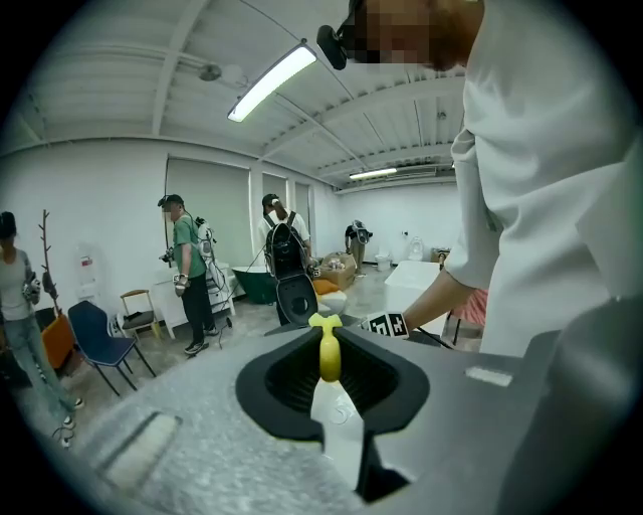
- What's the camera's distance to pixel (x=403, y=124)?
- 1.84 m.
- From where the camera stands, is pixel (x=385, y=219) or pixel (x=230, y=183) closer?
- Pixel (x=230, y=183).
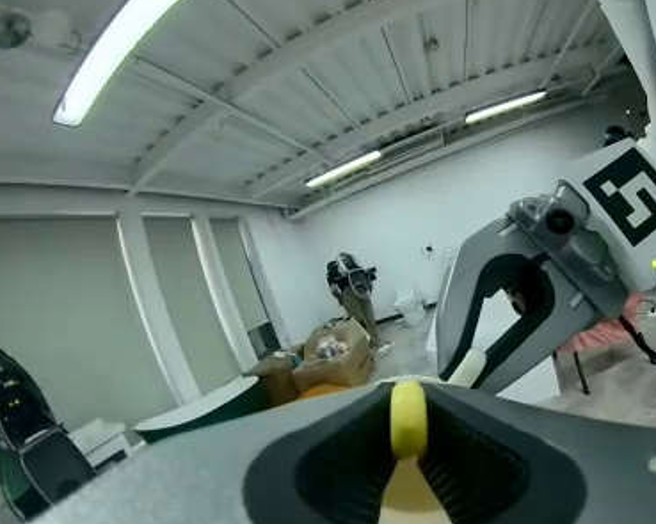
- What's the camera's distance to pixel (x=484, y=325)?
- 1.59 m.
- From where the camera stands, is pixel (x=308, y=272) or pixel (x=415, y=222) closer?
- Pixel (x=415, y=222).
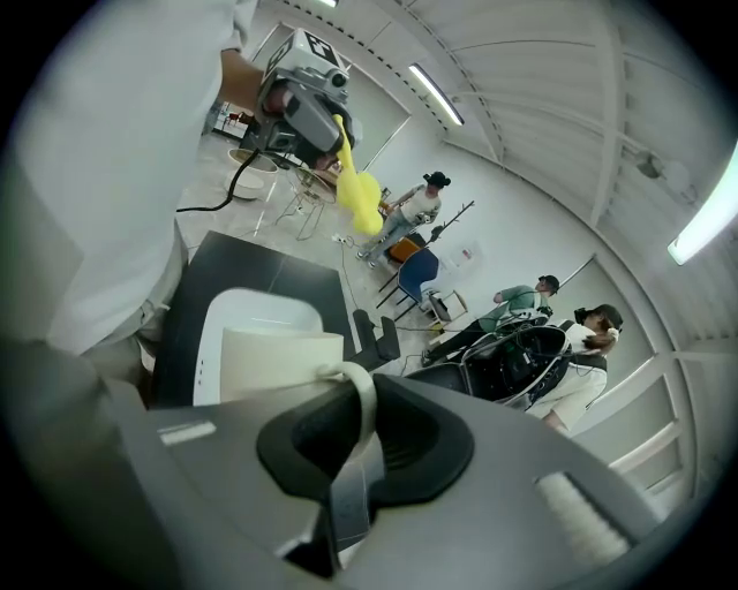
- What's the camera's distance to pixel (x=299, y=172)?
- 3.24 m.
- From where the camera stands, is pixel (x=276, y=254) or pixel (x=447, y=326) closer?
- Pixel (x=276, y=254).
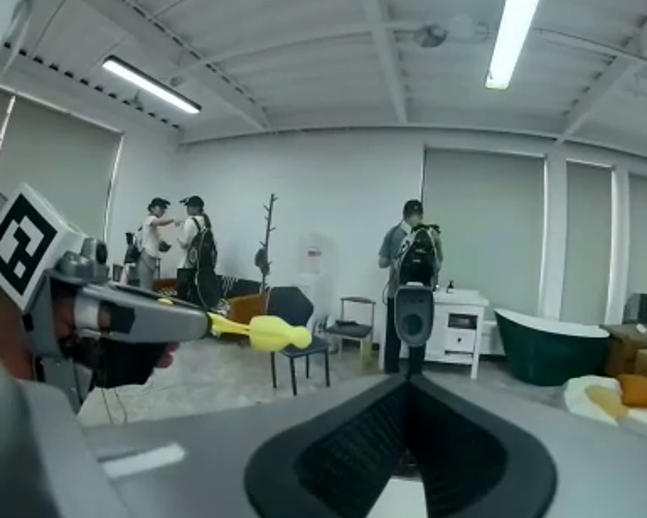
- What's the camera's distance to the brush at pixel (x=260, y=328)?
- 0.23 m.
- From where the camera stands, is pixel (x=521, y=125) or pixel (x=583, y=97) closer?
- Pixel (x=583, y=97).
